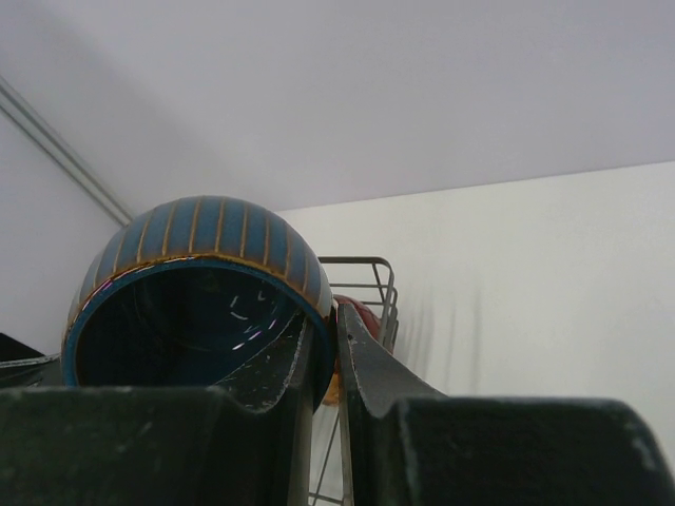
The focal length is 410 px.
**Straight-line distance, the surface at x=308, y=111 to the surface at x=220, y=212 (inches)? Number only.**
18.7

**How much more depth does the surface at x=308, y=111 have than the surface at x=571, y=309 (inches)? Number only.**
5.3

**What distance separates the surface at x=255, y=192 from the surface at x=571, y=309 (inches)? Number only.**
19.8

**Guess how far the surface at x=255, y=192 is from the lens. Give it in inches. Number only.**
27.8

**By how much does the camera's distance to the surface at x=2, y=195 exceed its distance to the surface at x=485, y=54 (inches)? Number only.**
7.5

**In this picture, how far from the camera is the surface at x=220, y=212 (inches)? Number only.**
4.7

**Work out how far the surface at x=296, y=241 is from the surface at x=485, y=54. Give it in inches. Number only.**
16.9

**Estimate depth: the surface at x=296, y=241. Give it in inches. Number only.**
5.1

